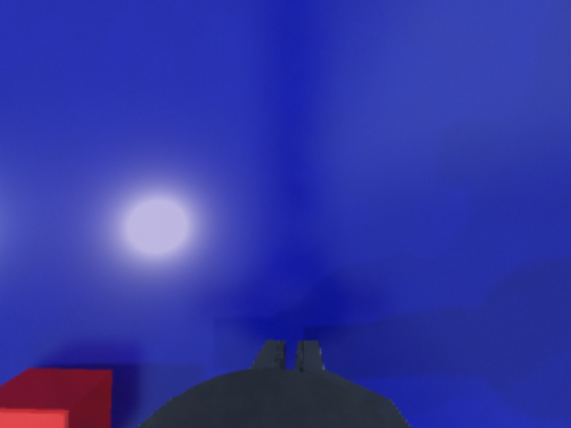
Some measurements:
Find the distance between the block near column 38, row 419 and the camera.
Answer:
Approximately 15.1 centimetres.
What's the as-the-crow-flies distance from point column 244, row 102 to the block near column 38, row 419?
Answer:
Approximately 13.6 centimetres.
What is the direct line distance between point column 347, row 358 and point column 115, row 299?
Answer:
Approximately 10.1 centimetres.
What is the distance between the camera and point column 377, row 323?
Answer:
Approximately 17.9 centimetres.
Range to point column 511, row 77?
Answer:
Approximately 17.1 centimetres.
How far away does point column 347, row 358 sit from the point where this was shot?
Answer:
Approximately 18.0 centimetres.
Does the gap between the lens and point column 115, row 299 exceed 9 centimetres? Return a boolean.
Answer:
True
